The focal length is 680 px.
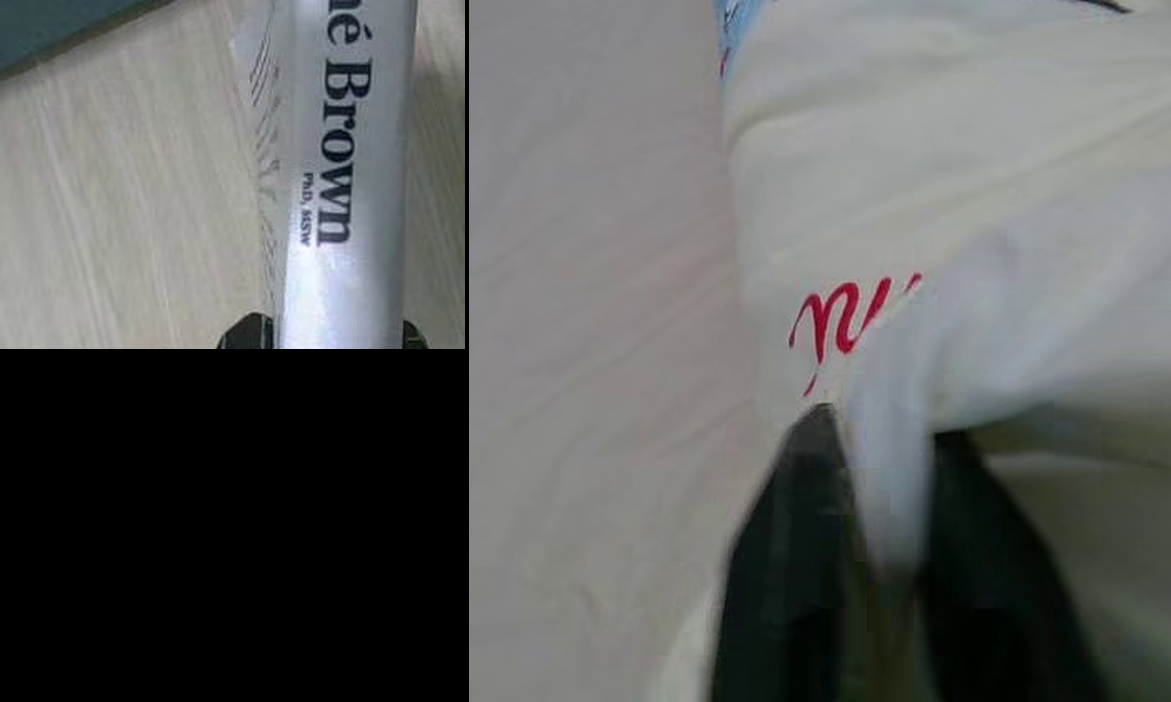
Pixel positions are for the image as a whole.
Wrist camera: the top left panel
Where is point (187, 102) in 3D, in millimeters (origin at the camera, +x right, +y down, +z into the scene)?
(-33, -52, 500)

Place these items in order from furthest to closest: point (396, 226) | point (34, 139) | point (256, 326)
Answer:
1. point (34, 139)
2. point (256, 326)
3. point (396, 226)

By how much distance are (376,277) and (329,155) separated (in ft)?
0.04

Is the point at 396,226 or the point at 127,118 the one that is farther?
the point at 127,118

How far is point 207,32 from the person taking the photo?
1.603 ft

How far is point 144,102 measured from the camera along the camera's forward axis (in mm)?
515

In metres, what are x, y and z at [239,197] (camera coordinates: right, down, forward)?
(0.005, 0.017, 0.488)

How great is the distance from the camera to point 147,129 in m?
0.52

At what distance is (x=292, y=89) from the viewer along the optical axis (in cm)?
7.0

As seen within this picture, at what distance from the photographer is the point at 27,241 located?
0.57 meters

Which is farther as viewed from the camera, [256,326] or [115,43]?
[115,43]

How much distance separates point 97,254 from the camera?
544 mm

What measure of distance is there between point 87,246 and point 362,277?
0.50 m

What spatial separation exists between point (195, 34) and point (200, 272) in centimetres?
17.4

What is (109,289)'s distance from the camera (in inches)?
21.31

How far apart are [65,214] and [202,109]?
0.15 meters

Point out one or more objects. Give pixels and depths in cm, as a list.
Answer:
- white book [343,149]: 6.8 cm

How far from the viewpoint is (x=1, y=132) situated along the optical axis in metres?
0.58
